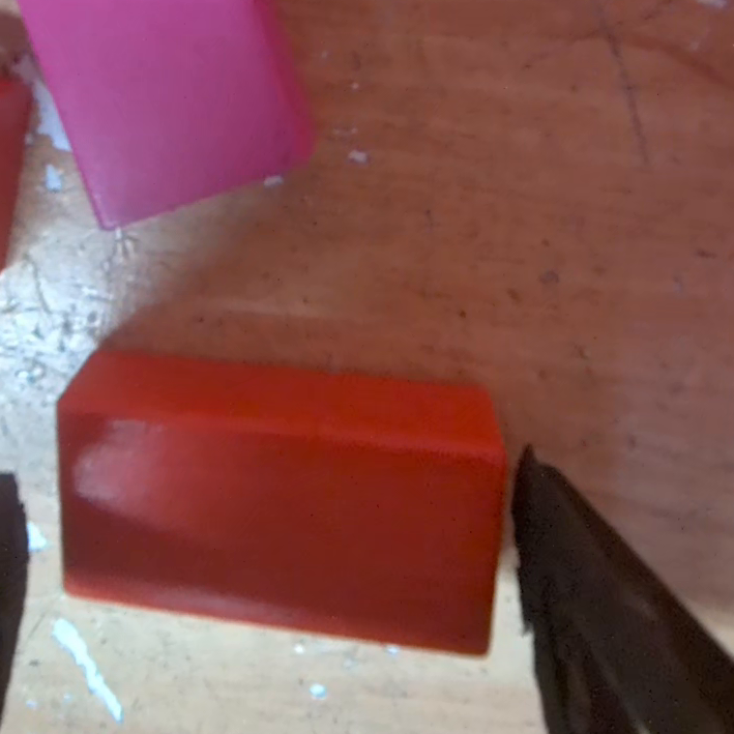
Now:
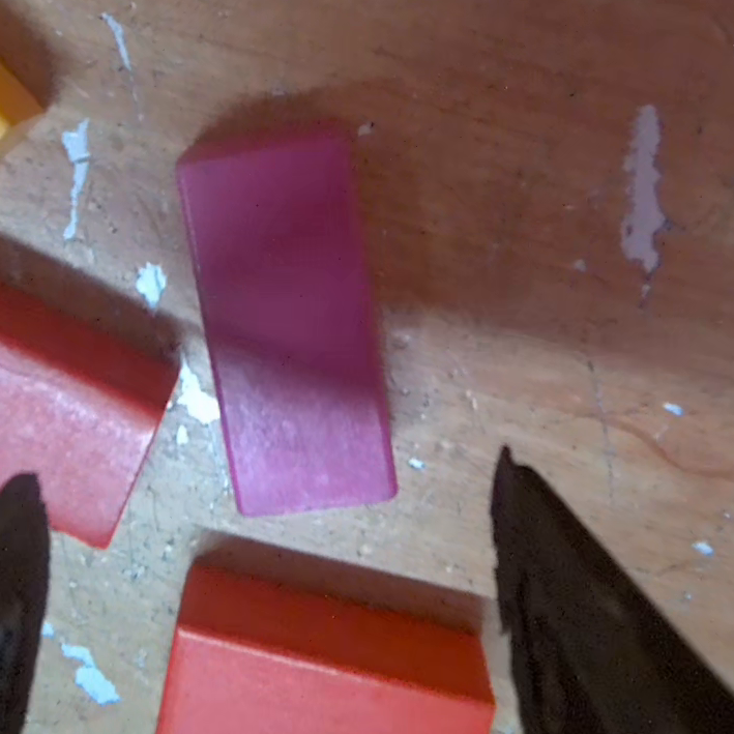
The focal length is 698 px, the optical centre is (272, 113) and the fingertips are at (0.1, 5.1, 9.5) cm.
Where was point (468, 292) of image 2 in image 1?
out of view
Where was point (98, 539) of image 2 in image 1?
out of view
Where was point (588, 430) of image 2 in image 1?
[591, 58]
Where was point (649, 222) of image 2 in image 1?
out of view
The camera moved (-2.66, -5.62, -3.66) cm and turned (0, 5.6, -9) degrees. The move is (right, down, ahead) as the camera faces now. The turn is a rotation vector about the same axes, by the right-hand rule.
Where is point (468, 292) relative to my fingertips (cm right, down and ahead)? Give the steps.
Same point in image 1: out of view, so can't triangulate
Depth by eye: about 12.9 cm
Right of the camera: about 3.6 cm
Down from the camera: about 3.1 cm
Offset = (right, down, depth) - fingertips = (3.6, 3.1, 12.9) - (0.1, 5.1, 9.5) = (3.5, -2.0, 3.4) cm
Between the fingers? no
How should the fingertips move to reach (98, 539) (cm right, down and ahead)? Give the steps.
Same point in image 1: out of view, so can't triangulate
Depth by eye: about 12.5 cm
Right of the camera: about -3.1 cm
Down from the camera: about 7.1 cm
Offset = (right, down, depth) - fingertips = (-3.1, 7.1, 12.5) - (0.1, 5.1, 9.5) = (-3.2, 2.0, 3.0) cm
Between the fingers? no
